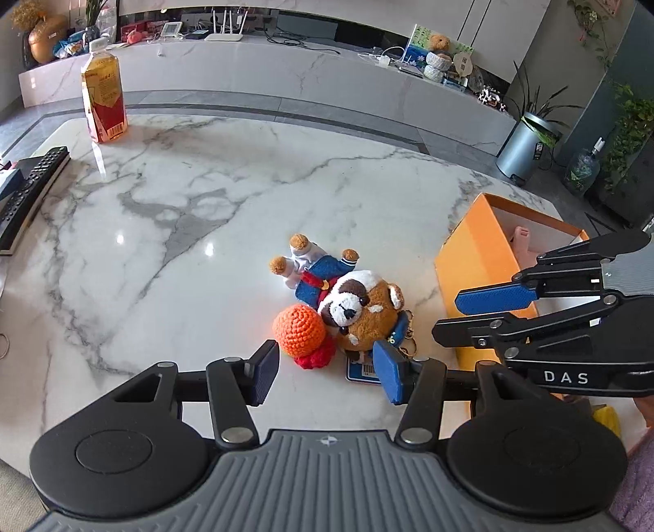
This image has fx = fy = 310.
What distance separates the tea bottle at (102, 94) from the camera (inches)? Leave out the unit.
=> 12
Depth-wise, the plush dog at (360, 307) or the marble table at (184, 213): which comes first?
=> plush dog
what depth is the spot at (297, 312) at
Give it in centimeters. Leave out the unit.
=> 24
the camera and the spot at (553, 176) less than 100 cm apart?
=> no
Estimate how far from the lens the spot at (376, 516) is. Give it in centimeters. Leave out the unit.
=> 4
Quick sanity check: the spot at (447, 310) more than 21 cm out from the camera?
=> yes
